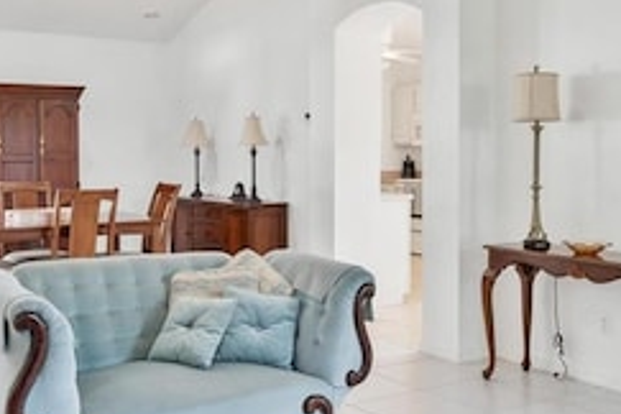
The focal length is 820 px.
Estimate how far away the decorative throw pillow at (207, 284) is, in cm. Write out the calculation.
Endpoints: (169, 287), (258, 279)
True size ~ 38.2 cm
Size in the image = sqrt((258 - 169)**2 + (287 - 279)**2) = 89 px
Distance = focal length * true size / size in the image = 820 * 38.2 / 89 = 352.0 cm
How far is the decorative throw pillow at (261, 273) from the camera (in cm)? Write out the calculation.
Endpoints: (236, 252), (290, 295)
True size ~ 30.2 cm
Size in the image = sqrt((290 - 236)**2 + (295 - 252)**2) = 69 px
Distance = focal length * true size / size in the image = 820 * 30.2 / 69 = 358.9 cm
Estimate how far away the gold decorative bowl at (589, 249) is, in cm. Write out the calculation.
Endpoints: (563, 244), (611, 245)
True size ~ 24.6 cm
Size in the image = sqrt((611 - 563)**2 + (245 - 244)**2) = 48 px
Distance = focal length * true size / size in the image = 820 * 24.6 / 48 = 420.2 cm
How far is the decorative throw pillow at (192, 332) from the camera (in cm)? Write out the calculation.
Endpoints: (150, 359), (233, 300)
True size ~ 41.5 cm
Size in the image = sqrt((233 - 150)**2 + (359 - 300)**2) = 102 px
Distance = focal length * true size / size in the image = 820 * 41.5 / 102 = 333.6 cm
